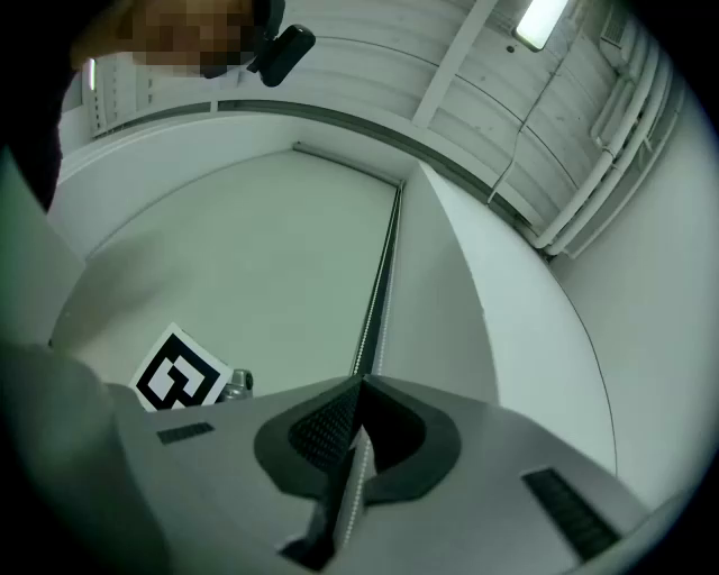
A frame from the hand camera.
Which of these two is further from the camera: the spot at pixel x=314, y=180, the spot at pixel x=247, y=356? The spot at pixel x=314, y=180.
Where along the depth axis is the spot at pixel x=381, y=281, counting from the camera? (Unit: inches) 17.0 inches.
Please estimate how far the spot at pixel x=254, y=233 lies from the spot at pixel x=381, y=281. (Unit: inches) 13.8 inches.
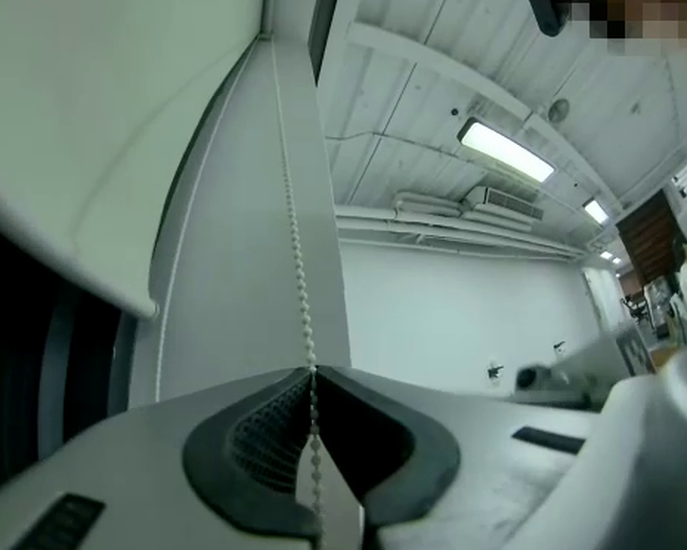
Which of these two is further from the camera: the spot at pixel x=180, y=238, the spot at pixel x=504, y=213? The spot at pixel x=504, y=213.
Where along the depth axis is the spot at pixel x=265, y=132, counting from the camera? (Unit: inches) 14.4 inches.
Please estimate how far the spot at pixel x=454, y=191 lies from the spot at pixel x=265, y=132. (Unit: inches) 108.3 inches.
